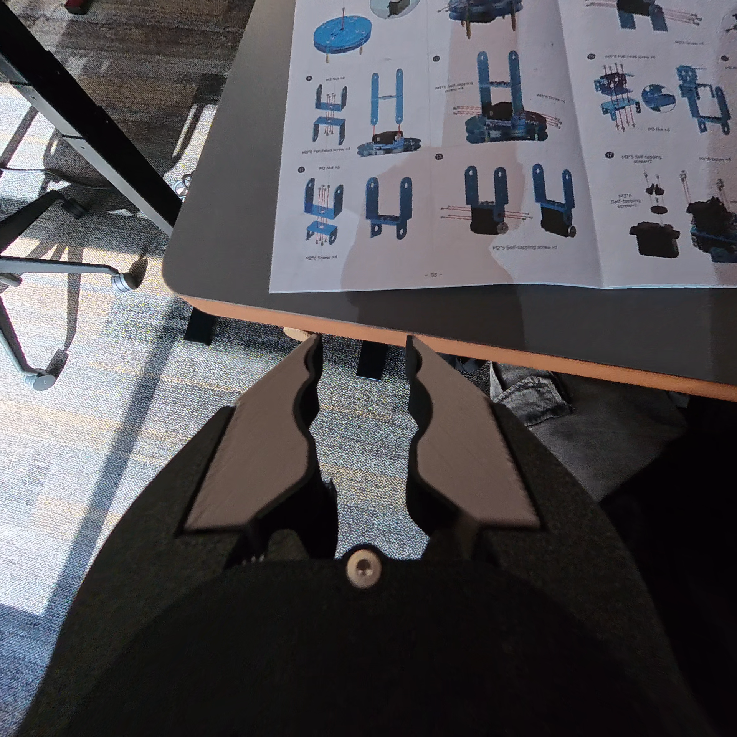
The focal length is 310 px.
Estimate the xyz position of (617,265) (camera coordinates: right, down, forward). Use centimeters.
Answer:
(15.3, -6.3, 19.1)

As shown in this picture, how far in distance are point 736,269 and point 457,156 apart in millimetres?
184

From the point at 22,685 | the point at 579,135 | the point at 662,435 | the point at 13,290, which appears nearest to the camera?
the point at 579,135

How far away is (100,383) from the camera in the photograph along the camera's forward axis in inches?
39.24

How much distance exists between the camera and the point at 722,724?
20.3 cm

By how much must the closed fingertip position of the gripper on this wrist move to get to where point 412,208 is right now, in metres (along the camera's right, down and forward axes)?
(0.029, -0.092, 0.052)

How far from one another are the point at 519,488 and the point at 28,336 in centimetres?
154.3

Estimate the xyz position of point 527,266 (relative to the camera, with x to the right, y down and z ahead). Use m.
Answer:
(0.098, -0.063, 0.191)

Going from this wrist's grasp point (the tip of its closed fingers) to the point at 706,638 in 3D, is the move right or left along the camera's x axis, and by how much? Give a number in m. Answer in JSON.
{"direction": "right", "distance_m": 0.238}

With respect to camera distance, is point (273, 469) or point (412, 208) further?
point (412, 208)

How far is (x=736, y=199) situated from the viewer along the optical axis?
7.77 inches

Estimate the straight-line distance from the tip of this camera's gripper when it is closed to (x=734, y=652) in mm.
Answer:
322

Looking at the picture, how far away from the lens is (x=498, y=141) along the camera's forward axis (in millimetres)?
206

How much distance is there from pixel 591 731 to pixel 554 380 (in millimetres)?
386

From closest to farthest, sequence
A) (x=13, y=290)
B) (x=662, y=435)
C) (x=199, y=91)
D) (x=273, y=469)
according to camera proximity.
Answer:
(x=273, y=469), (x=662, y=435), (x=13, y=290), (x=199, y=91)

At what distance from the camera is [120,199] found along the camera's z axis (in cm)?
114.4

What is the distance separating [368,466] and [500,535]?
0.877 meters

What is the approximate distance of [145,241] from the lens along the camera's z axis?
110.0cm

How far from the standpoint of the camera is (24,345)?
41.06 inches

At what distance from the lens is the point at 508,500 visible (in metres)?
0.067

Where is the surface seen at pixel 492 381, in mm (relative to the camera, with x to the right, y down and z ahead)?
(185, 20, 461)

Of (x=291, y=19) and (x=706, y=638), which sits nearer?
(x=706, y=638)

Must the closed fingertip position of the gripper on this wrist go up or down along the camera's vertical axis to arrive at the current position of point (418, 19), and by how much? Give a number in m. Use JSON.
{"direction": "up", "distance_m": 0.252}

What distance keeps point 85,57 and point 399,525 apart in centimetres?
223.4

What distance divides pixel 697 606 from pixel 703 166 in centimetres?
31.0

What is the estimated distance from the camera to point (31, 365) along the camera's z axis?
102.7 centimetres

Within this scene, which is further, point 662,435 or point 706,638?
point 662,435
